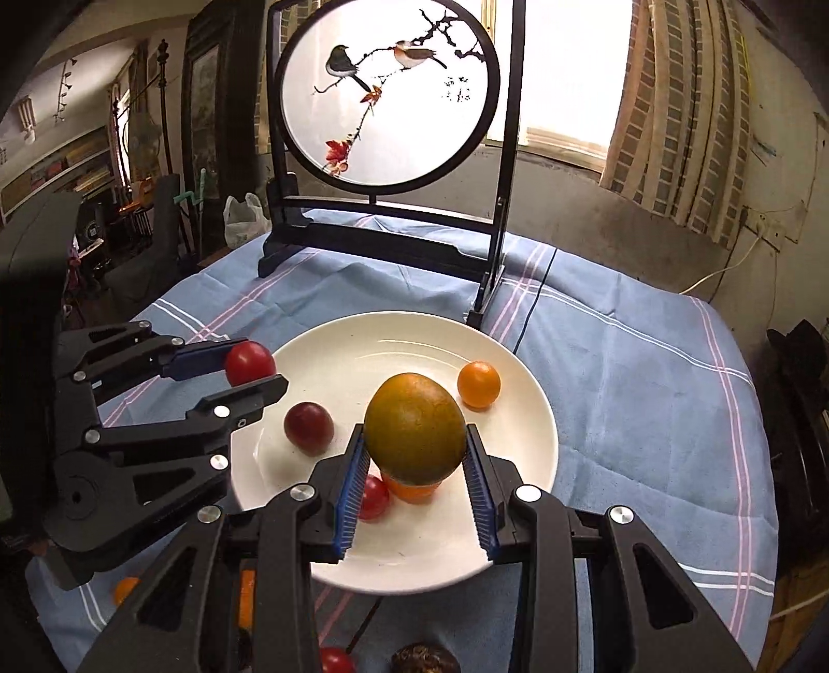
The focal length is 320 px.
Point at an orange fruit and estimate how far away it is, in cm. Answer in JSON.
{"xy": [479, 382], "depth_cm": 25.5}
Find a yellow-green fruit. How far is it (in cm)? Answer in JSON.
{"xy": [415, 426], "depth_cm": 9.9}
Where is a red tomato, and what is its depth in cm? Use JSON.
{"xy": [248, 361], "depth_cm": 15.9}
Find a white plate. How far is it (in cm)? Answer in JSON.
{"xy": [418, 547], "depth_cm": 18.3}
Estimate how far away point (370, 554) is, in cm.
17.8
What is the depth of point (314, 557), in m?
0.061
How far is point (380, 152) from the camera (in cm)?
33.8
